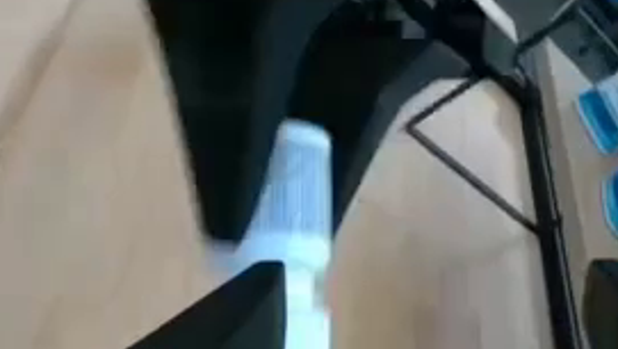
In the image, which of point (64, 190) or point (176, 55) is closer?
point (176, 55)

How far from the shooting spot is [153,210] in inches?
16.25

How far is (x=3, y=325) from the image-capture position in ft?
1.064

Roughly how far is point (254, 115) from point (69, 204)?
224 mm

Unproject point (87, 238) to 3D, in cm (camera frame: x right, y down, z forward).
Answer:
(-10.8, 3.1, 37.3)

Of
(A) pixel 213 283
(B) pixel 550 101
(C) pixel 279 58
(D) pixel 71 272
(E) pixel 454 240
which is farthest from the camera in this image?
(E) pixel 454 240

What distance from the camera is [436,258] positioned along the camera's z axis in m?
0.602

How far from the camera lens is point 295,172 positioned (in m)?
0.195

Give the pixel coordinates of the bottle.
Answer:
(293, 240)

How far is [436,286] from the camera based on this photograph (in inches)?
22.92

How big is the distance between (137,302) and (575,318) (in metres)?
0.494

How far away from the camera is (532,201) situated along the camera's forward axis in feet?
2.626

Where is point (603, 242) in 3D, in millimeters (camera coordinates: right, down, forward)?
(191, 44, 467)

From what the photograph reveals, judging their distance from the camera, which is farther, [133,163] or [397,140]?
[397,140]

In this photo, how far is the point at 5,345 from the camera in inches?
12.64

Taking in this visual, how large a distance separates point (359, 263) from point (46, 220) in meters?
0.232

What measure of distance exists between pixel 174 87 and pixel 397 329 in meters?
0.370

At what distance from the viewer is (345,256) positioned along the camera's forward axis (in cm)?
51.8
